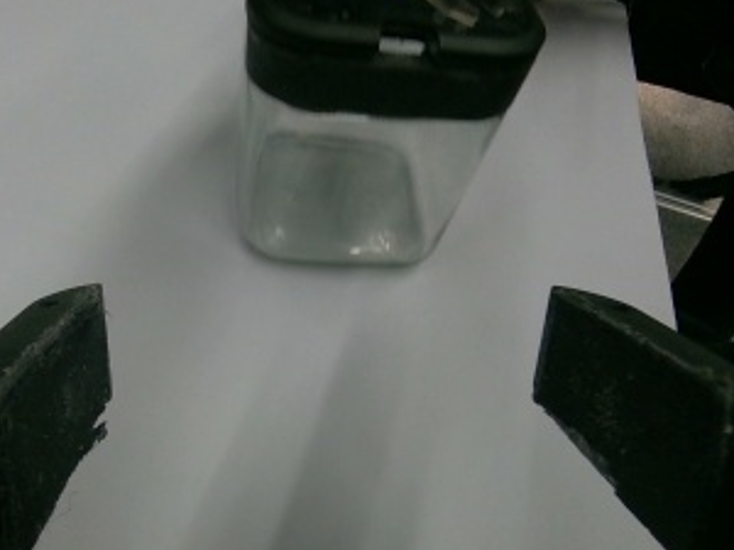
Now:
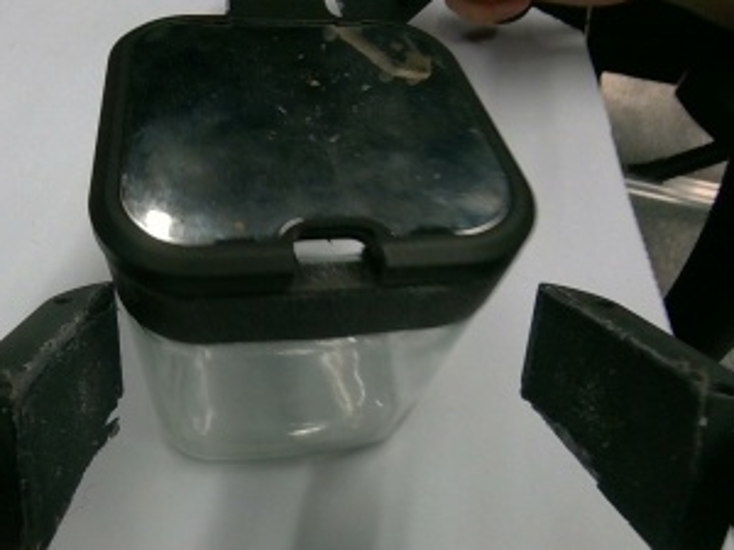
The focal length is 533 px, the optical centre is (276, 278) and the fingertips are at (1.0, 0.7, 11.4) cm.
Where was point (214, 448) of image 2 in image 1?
[277, 249]
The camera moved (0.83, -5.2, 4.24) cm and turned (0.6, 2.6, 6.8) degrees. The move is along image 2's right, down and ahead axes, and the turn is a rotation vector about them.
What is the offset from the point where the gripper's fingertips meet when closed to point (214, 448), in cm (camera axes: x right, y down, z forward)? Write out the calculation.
Same point in image 1: (277, 249)
Lens distortion: small
Corrected for the turn = (277, 249) rotated by (-0.6, -2.6, -6.8) degrees = (250, 256)
Shift in y = 256 - 448 = -192 px
Pixels from centre = 256 - 278 = -22 px
Depth = (focal length * move down - pixels from centre * move ahead) / shift = (533 * (-5.2) - (-22) * 4.24) / (-192) = (-2771.6 - (-93.28)) / (-192) = -2678.32 / (-192) = 13.9 cm
Right of the camera = (x - centre x) * depth / focal length = (214 - 276) * 13.9 / 533 = -1.6 cm
Down from the camera = (y - centre y) * depth / focal length = (448 - 278) * 13.9 / 533 = 4.4 cm
From the fingertips = (right, down, depth) - fingertips = (-1.6, 4.4, 13.9) - (1.0, 0.7, 11.4) = (-2.6, 3.7, 2.5) cm
Between the fingers? no
